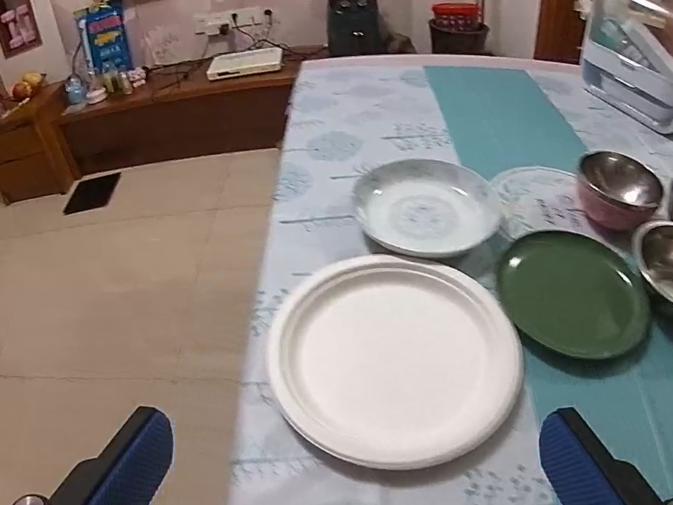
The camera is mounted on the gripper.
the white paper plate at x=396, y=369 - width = 0.231 metres
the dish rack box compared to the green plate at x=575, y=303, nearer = The green plate
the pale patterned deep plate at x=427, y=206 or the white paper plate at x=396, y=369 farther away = The pale patterned deep plate
